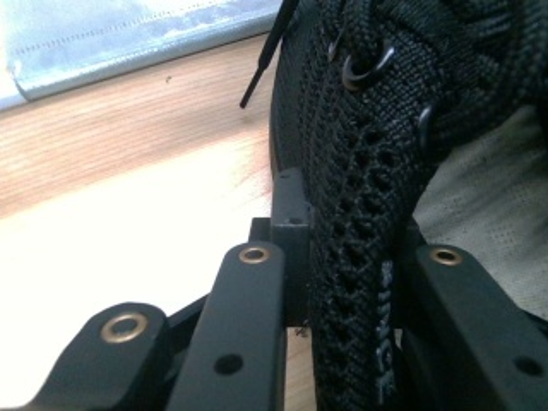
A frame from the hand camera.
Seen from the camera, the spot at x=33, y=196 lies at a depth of 0.16 m.
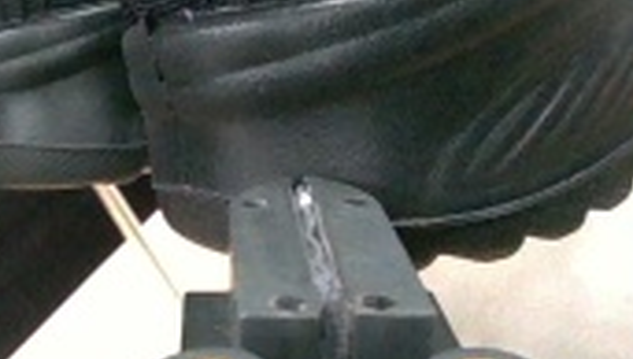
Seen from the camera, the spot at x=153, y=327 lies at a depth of 0.52 m.
